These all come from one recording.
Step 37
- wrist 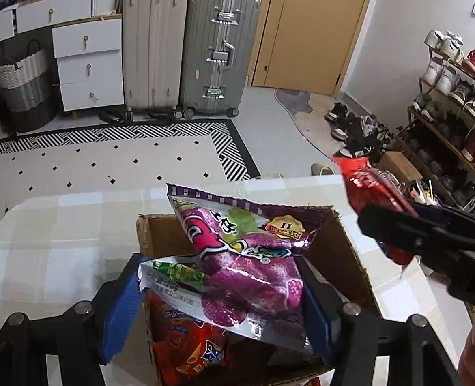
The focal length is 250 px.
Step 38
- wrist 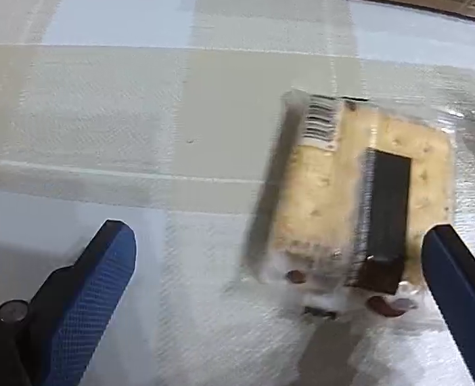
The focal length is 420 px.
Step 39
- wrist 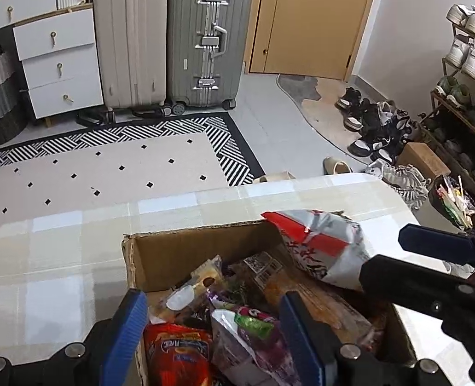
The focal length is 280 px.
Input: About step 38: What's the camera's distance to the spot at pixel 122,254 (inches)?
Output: 4.6
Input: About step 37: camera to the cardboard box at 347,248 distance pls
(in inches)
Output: 10.9
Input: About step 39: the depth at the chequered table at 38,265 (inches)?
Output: 12.2
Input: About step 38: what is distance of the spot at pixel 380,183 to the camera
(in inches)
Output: 6.1
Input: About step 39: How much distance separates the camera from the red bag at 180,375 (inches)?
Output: 7.0
